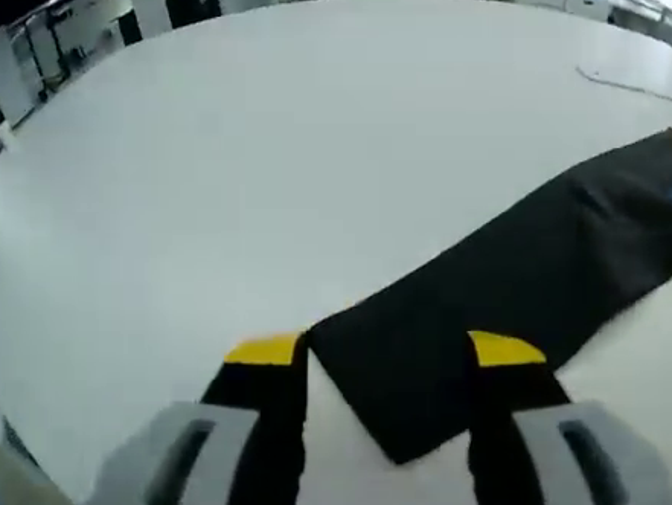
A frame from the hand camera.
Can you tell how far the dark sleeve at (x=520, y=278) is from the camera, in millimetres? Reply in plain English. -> From where the picture was taken, the dark sleeve at (x=520, y=278) is about 168 millimetres away.
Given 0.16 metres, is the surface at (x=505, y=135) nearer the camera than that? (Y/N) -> N.
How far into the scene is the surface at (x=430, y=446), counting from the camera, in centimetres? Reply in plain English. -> Seen from the camera, the surface at (x=430, y=446) lies at a depth of 13.1 centimetres.
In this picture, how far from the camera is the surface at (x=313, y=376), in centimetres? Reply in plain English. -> From the viewpoint of this photo, the surface at (x=313, y=376) is 16.3 centimetres away.
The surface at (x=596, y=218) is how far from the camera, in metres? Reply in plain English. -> The camera sees the surface at (x=596, y=218) at a depth of 0.173 metres.
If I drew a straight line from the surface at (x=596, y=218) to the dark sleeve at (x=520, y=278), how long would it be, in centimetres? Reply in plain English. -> Straight-line distance, the surface at (x=596, y=218) to the dark sleeve at (x=520, y=278): 8.3 centimetres.
